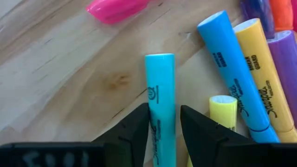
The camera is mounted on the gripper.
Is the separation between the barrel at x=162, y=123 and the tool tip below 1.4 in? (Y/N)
Y
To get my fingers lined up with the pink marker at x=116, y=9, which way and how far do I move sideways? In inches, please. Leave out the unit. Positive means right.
-1.1
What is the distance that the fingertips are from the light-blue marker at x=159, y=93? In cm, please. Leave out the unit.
2.5
